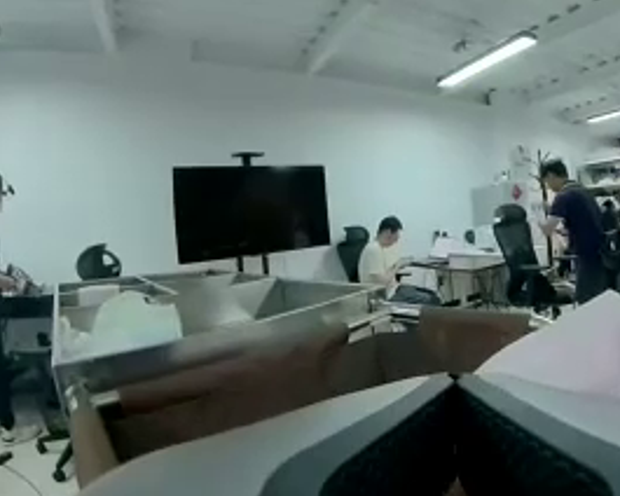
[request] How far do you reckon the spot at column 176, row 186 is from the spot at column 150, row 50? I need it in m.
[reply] 1.35
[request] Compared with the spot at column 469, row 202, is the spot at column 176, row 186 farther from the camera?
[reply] no
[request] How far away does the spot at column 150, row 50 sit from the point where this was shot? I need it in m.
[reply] 2.98
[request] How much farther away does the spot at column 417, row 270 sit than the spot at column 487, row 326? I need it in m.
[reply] 3.42
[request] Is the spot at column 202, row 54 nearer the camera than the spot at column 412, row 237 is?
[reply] yes
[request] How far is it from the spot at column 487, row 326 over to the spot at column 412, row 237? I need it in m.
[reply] 3.60
